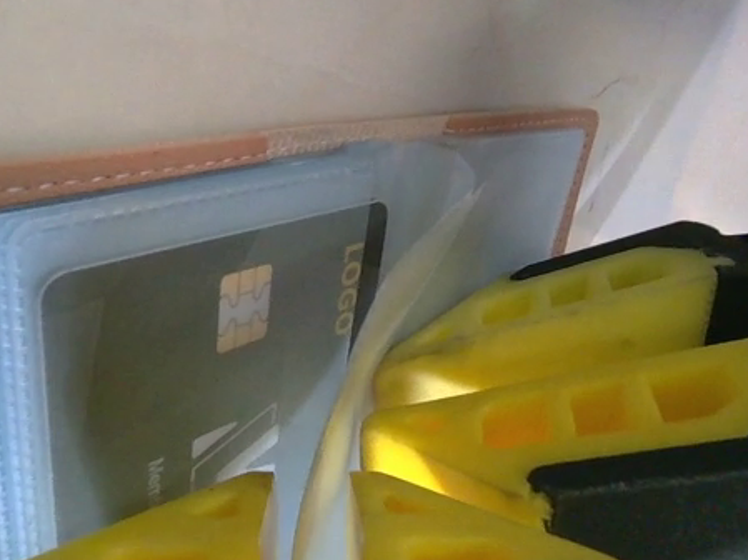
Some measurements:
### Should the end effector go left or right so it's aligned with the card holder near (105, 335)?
Left.

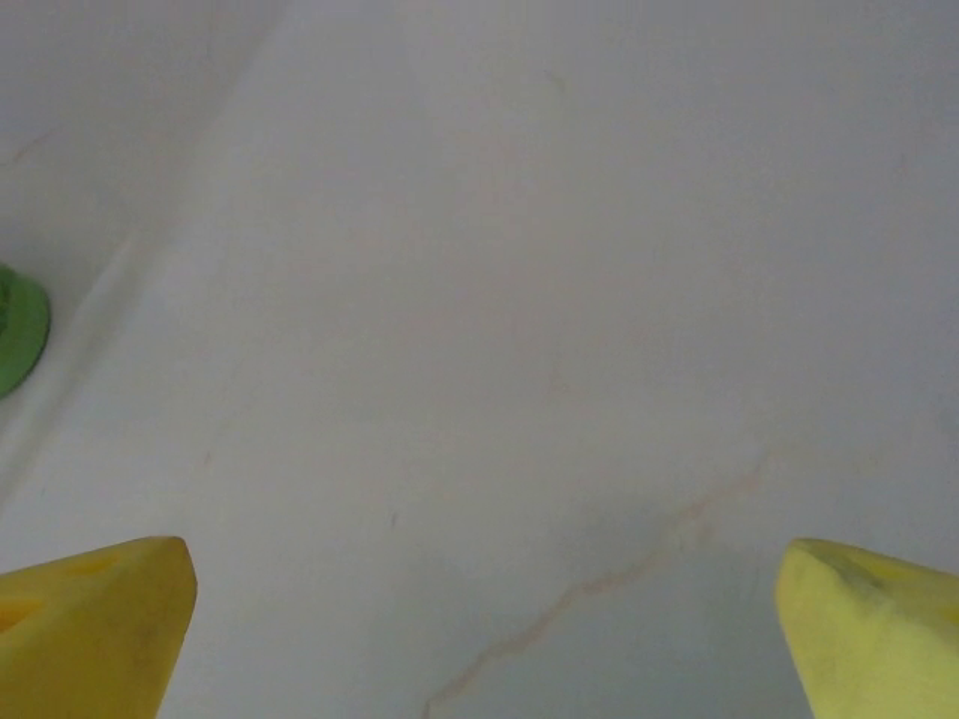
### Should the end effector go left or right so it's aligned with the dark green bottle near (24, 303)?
Left.

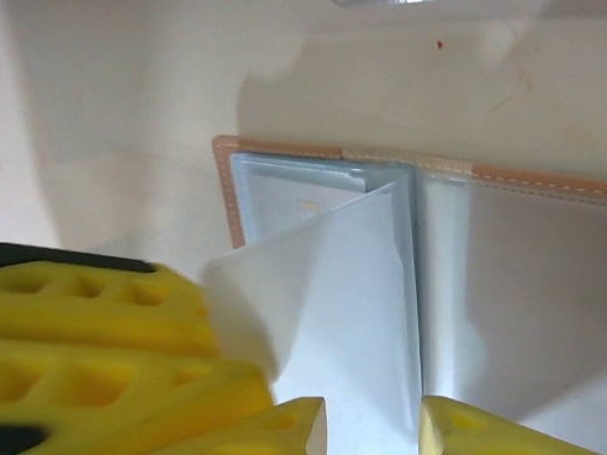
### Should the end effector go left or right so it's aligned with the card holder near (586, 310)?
Right.

